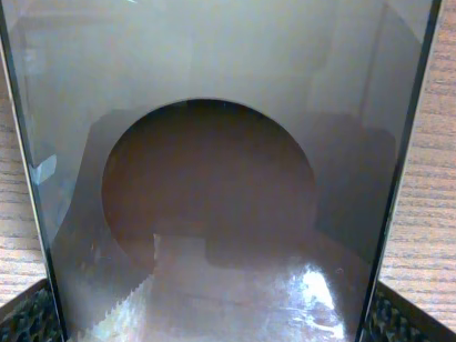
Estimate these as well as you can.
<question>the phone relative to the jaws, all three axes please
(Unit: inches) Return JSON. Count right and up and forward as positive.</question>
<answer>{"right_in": 0.0, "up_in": 2.2, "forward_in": 0.2}</answer>
